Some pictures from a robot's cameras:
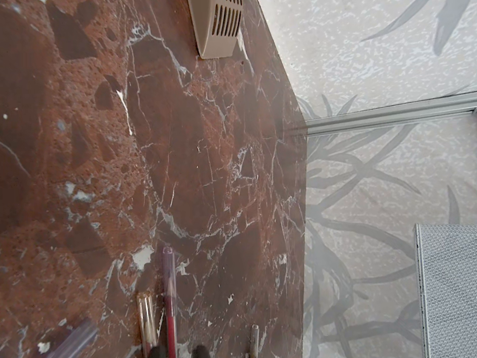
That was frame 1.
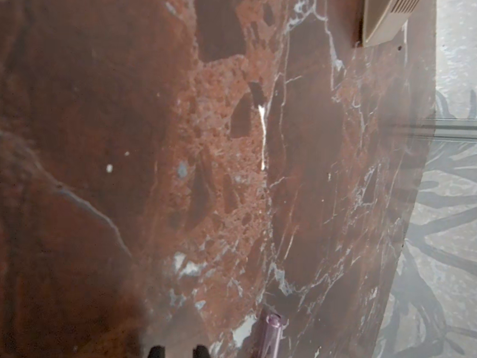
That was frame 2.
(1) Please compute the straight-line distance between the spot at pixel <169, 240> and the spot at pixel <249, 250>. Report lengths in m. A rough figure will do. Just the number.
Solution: 0.06
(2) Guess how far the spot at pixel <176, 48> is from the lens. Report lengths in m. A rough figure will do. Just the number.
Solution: 0.08
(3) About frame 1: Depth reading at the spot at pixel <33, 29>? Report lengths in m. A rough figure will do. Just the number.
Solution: 0.12
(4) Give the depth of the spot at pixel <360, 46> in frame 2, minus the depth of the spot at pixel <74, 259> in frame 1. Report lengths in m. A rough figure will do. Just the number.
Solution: 0.08
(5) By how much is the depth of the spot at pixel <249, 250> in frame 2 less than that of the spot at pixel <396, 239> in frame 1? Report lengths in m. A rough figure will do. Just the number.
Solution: 0.58
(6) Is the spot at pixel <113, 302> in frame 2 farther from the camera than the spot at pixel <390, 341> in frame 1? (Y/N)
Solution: N.
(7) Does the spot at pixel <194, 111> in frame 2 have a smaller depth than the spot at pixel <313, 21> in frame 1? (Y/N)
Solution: Y.
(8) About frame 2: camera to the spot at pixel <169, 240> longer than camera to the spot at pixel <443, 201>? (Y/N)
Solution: N.
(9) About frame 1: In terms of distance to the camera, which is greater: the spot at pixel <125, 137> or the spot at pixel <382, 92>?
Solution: spot at pixel <382, 92>
